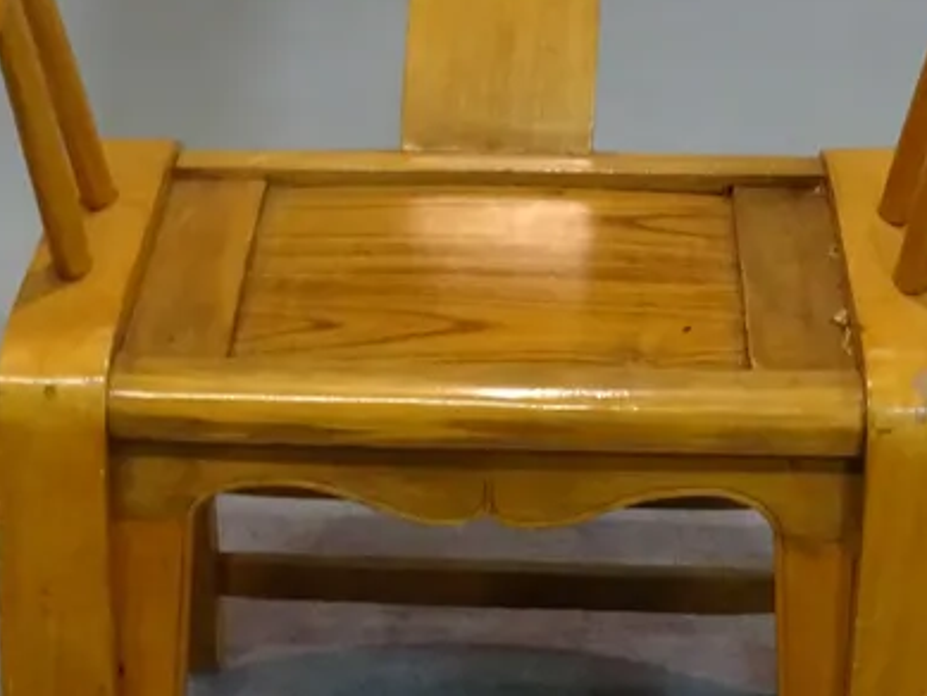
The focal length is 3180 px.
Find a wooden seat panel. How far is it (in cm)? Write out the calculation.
Location: (489, 313)
Endpoints: (132, 313), (847, 320)
Span in the image = √((847 − 132)² + (320 − 313)²) = 715 px
Real span ≈ 43.9 cm
Depth = focal length × real span ÷ span in the image = 3180 × 43.9 ÷ 715 = 195.2 cm
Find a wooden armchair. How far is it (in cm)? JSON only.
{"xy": [489, 325], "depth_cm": 194.0}
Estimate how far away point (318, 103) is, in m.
2.694
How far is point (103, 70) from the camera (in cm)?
268.3
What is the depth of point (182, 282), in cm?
196.9
